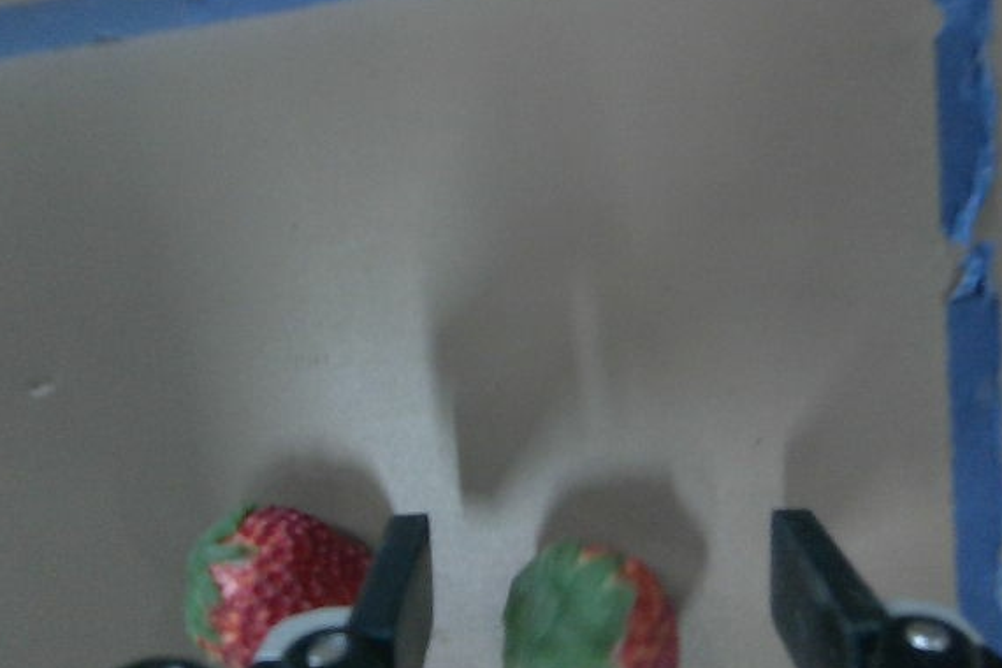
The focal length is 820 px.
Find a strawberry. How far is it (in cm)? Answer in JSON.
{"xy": [591, 614], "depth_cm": 13.9}
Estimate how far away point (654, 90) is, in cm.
14.8
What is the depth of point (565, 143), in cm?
15.2
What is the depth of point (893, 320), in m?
0.15
